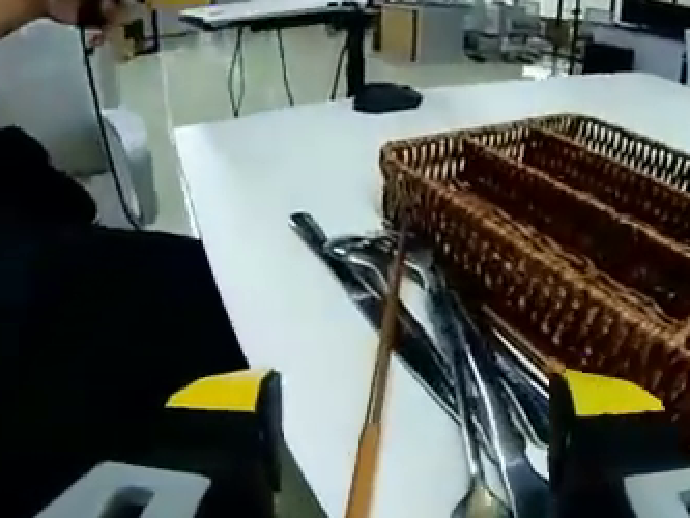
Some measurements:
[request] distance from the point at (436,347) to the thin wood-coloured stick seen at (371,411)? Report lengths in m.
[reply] 0.052 meters
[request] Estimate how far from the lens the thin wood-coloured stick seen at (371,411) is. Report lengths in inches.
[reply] 7.5 inches
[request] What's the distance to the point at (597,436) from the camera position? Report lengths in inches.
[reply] 2.9 inches
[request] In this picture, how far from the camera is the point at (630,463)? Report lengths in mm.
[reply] 64 millimeters
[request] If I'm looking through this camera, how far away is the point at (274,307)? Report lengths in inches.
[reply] 10.1 inches
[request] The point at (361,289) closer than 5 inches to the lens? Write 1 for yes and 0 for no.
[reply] 0
